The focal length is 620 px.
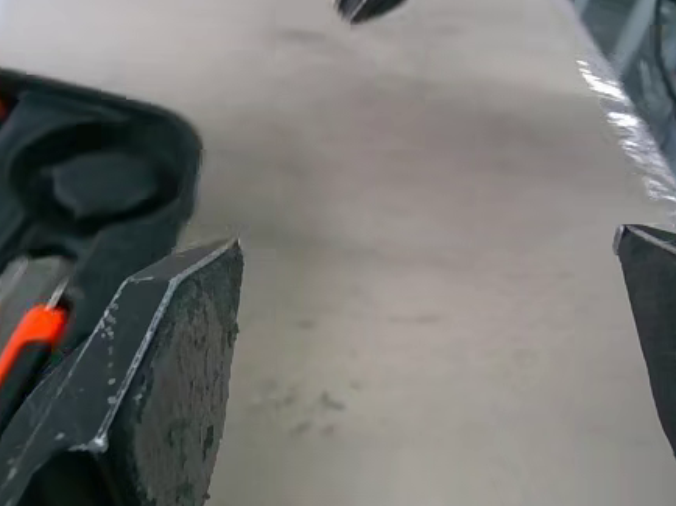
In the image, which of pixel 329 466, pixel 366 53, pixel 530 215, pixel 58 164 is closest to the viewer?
pixel 329 466

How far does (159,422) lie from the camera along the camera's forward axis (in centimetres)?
6.6

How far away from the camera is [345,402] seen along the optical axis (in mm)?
188

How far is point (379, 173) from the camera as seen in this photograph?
0.271 m

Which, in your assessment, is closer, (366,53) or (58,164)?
(58,164)

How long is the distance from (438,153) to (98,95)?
149mm

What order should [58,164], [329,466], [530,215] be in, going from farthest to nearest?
[530,215] → [58,164] → [329,466]

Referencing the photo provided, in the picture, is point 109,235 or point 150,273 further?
point 109,235

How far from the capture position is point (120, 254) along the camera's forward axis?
19.0 centimetres

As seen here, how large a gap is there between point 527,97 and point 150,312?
0.317m

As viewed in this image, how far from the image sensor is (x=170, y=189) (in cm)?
22.1

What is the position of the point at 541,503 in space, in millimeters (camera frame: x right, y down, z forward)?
(57, 71, 172)

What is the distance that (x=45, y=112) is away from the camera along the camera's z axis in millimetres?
230

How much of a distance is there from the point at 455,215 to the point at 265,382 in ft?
0.374

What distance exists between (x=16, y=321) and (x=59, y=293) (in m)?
0.014

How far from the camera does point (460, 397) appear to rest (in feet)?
0.637

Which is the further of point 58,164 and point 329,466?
point 58,164

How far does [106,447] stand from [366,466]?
12.7 centimetres

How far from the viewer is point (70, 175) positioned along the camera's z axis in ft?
0.706

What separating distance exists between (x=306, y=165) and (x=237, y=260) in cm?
16.7

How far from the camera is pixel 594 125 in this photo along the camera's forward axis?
0.333 meters

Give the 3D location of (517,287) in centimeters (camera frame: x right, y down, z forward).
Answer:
(6.9, 1.3, 23.3)

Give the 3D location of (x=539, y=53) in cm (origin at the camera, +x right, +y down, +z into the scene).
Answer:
(13.0, -12.9, 38.4)
